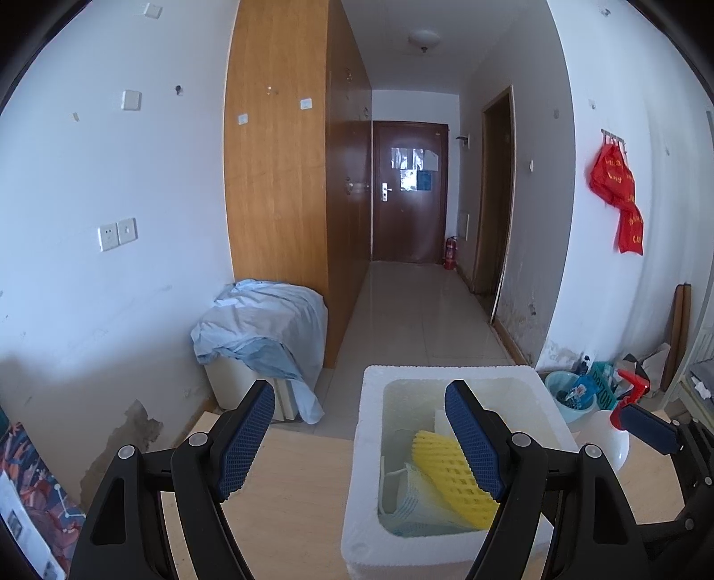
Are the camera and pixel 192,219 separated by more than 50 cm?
yes

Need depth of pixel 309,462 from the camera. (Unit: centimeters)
31.7 cm

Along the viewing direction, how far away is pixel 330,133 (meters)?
1.207 m

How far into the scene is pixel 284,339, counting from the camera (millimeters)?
1094 mm

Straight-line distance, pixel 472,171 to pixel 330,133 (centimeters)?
207.5 cm

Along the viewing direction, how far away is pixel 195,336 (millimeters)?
1089 mm

